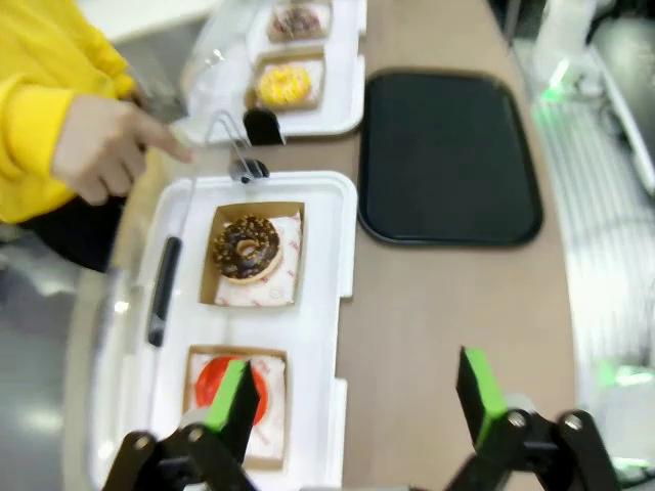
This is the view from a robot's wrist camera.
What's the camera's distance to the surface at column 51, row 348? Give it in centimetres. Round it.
149

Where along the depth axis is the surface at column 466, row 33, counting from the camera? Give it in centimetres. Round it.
64

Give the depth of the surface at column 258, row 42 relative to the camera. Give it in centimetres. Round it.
67

